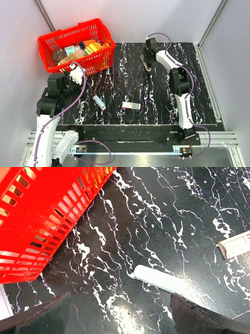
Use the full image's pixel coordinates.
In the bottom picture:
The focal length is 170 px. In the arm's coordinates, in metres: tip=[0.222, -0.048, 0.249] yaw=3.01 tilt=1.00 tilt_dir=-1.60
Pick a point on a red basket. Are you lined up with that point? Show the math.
Red basket: pixel (25, 232)
Where the gripper would land if lowered straight down: (138, 295)
Gap right in the image ≈ -0.182 m
Gap up in the image ≈ 0.104 m
Image right, in the arm's axes = (cos(yaw), sin(yaw)) = (cos(3.01), sin(3.01)) = (-0.991, 0.131)
Image up, in the arm's axes = (-sin(yaw), cos(yaw)) = (-0.131, -0.991)
Move = gap right · image right + gap up · image up = -0.182 · (-0.991, 0.131) + 0.104 · (-0.131, -0.991) = (0.167, -0.127) m
New position = tip + move = (0.222, -0.048) + (0.167, -0.127) = (0.389, -0.175) m
Length of the move = √(0.167² + (-0.127)²) = 0.210 m
Lined up (within 0.02 m)? 0.210 ≥ 0.02, so no
